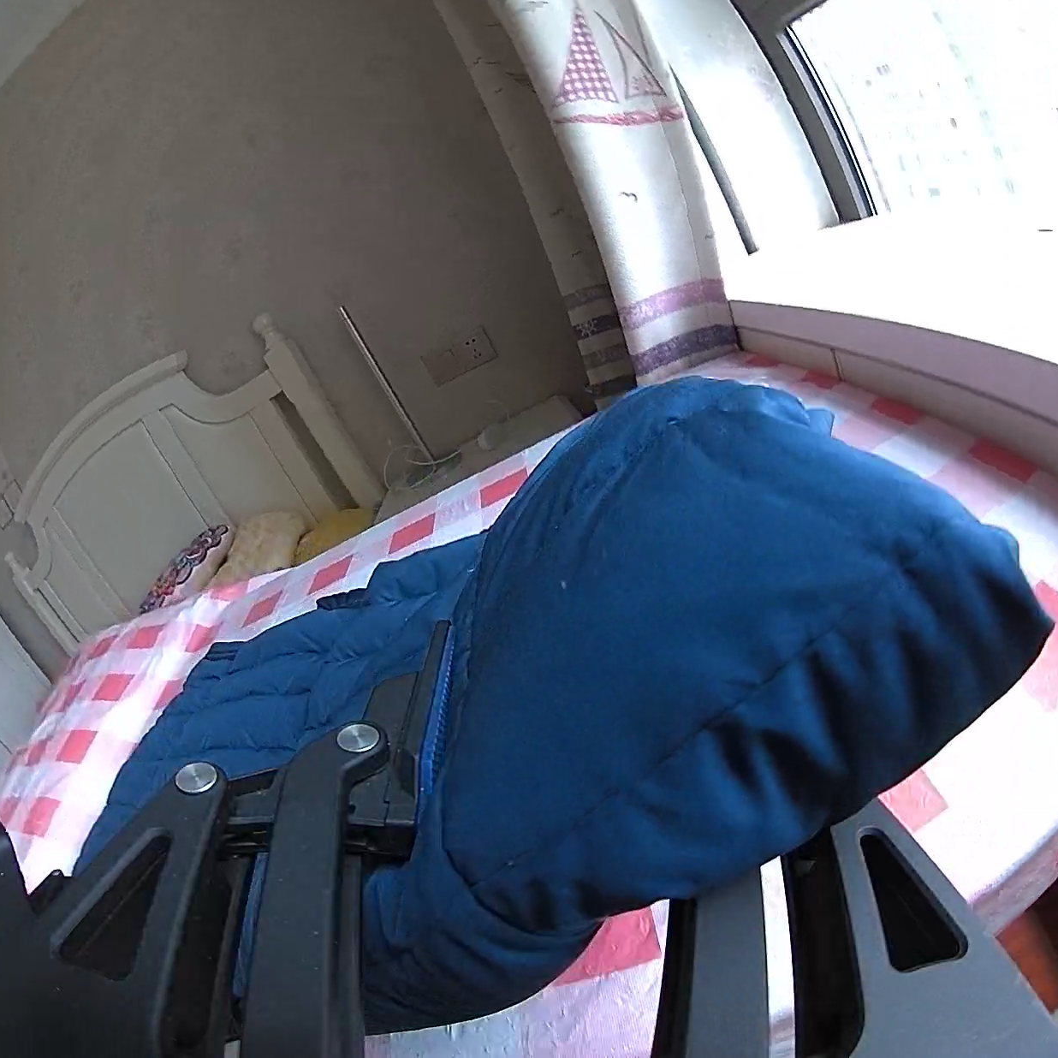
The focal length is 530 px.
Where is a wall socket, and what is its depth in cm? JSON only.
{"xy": [470, 348], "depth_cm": 128.4}
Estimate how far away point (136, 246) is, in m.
1.087
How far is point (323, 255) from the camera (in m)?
1.160
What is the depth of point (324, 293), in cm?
119.9
